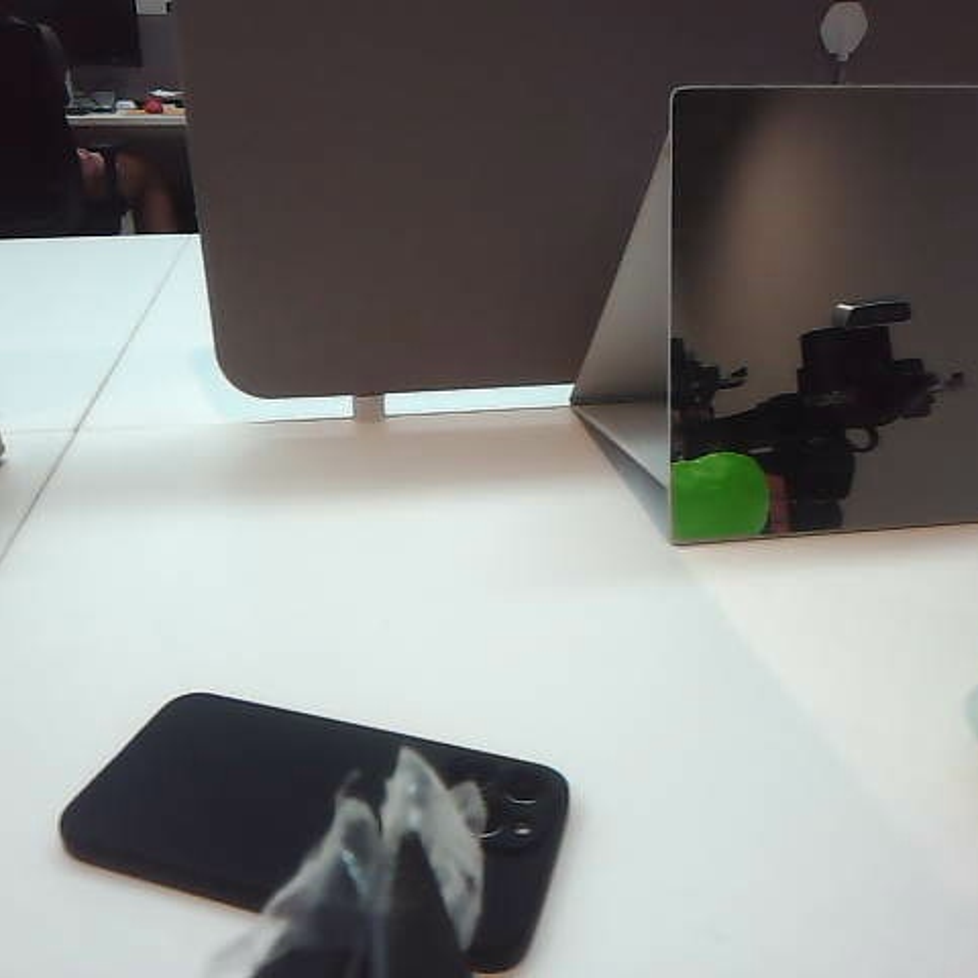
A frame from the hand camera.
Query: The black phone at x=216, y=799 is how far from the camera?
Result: 31.7 cm.
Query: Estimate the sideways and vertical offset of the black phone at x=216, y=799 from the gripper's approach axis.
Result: 7.9 cm left, 16.7 cm down.
